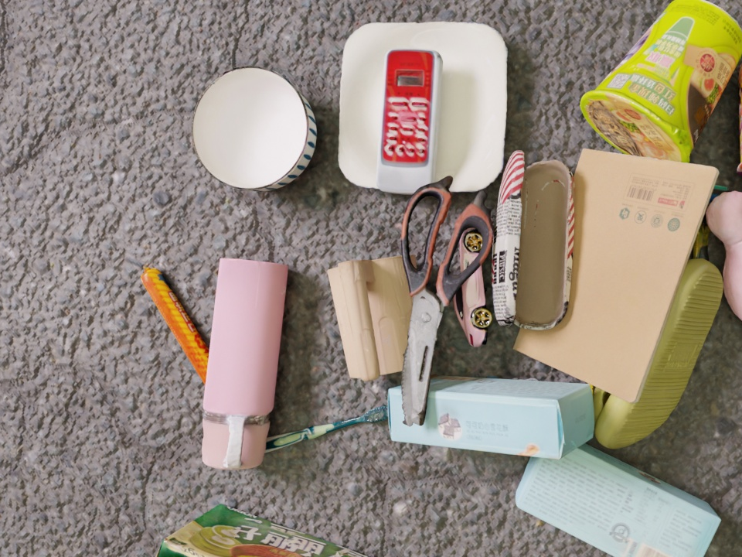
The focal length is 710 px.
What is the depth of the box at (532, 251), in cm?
65.0
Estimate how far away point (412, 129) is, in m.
0.654
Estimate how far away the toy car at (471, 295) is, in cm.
67.5
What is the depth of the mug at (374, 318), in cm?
65.0
